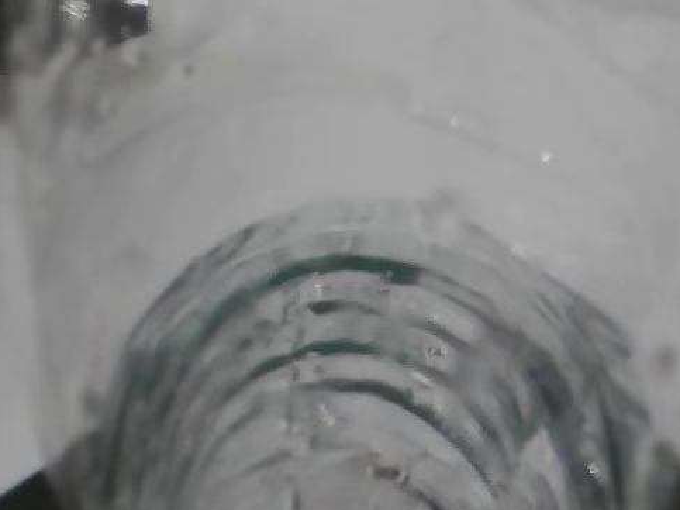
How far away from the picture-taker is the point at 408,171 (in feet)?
1.102

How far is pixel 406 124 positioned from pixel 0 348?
0.707 feet

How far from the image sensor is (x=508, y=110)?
1.183 feet

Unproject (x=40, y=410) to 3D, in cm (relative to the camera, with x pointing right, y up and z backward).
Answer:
(-11.3, -5.9, -27.0)

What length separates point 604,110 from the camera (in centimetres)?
35.7

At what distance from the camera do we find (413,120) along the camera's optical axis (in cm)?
36.1

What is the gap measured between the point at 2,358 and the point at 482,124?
24.8 cm

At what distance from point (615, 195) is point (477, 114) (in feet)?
0.274

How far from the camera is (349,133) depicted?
0.357 meters

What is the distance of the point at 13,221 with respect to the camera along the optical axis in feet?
1.176

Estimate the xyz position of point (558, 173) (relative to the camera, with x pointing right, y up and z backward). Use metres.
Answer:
(0.105, 0.039, -0.329)

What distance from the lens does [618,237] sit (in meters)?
0.300

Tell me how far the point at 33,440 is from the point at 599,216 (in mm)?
248

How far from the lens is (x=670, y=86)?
0.366 meters

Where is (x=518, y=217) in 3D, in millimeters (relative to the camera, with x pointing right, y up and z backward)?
(81, 17, -311)

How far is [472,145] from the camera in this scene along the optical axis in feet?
1.131
